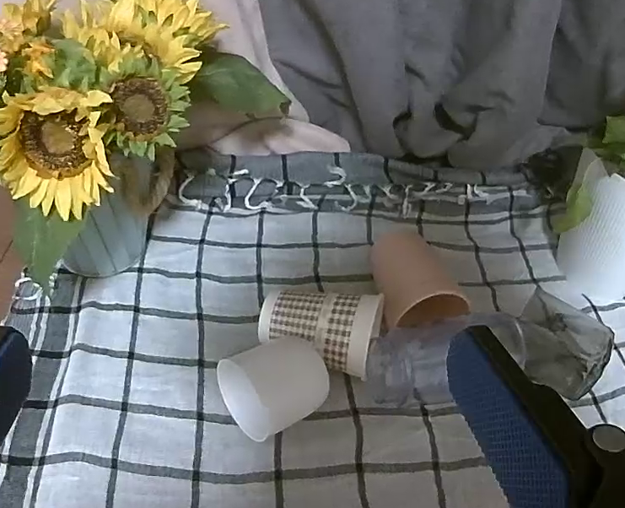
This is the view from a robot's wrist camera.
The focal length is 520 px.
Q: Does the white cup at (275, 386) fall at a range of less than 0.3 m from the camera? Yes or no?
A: no
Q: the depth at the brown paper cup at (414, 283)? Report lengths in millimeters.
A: Depth: 435 mm.
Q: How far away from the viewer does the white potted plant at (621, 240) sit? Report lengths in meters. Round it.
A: 0.46 m.
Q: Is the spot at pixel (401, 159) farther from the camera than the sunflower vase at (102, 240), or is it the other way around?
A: The spot at pixel (401, 159).
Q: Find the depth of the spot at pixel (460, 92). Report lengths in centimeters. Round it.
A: Close to 54 cm.
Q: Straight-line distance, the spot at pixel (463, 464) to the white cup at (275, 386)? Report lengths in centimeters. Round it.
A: About 17 cm.
